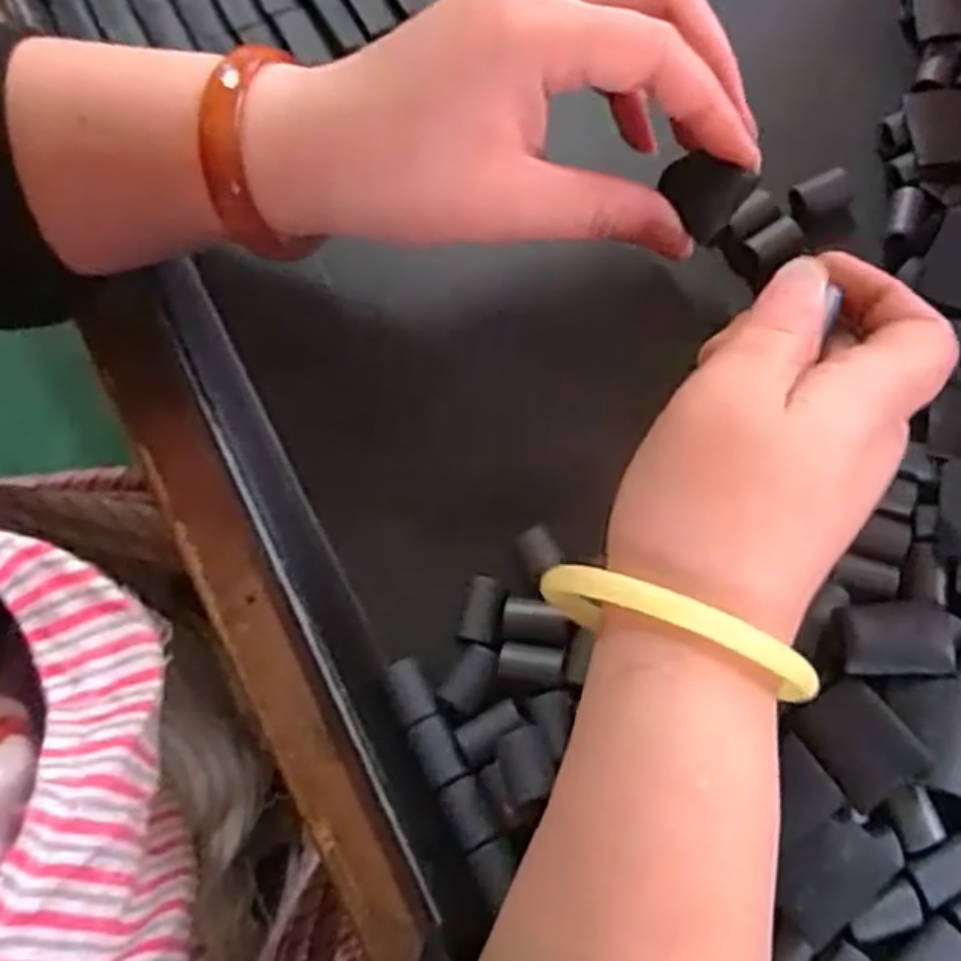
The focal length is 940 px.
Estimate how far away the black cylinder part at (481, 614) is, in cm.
29.5
